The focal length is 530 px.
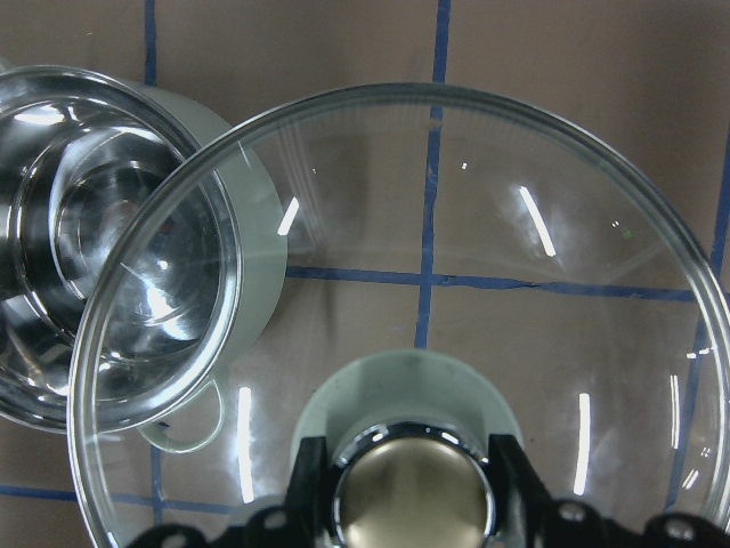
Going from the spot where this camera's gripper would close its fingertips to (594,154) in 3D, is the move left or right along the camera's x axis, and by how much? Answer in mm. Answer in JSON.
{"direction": "right", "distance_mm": 67}

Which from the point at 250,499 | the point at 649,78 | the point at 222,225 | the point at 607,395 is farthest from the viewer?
the point at 250,499

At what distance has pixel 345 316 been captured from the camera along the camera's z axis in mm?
465

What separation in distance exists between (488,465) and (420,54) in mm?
366

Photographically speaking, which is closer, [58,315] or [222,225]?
[222,225]

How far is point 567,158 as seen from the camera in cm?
19.2

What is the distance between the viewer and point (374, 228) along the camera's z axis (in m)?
0.451

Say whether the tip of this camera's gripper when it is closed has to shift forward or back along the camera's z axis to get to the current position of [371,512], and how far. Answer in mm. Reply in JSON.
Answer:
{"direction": "back", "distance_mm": 27}

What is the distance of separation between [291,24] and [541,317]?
0.321 m

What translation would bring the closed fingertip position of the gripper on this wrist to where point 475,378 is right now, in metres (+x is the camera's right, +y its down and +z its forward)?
(0.021, -0.027, 0.004)

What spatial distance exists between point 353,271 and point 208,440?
0.177 metres

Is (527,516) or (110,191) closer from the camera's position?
(527,516)

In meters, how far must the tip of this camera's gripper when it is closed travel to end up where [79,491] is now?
0.124

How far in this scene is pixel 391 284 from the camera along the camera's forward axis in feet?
1.501

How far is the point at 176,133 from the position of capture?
12.80 inches

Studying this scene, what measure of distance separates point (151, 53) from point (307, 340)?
0.278 metres

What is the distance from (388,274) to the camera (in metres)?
0.456

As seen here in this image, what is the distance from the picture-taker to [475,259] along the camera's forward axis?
1.471 ft

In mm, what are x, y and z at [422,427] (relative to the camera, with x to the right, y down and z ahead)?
(13, 42, 140)

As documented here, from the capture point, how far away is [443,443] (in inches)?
5.38

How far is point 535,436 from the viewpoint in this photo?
46.8cm

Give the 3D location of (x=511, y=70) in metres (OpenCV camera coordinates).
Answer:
(0.112, -0.160, 0.422)

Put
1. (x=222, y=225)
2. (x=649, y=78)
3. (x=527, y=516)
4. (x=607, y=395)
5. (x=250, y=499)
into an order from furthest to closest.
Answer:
1. (x=250, y=499)
2. (x=607, y=395)
3. (x=649, y=78)
4. (x=222, y=225)
5. (x=527, y=516)

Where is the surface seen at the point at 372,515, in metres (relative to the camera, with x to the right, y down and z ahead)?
(0.000, 0.061, 0.132)

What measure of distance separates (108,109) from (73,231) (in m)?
0.127

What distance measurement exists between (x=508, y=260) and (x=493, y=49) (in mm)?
171

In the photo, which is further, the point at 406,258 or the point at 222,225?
the point at 406,258
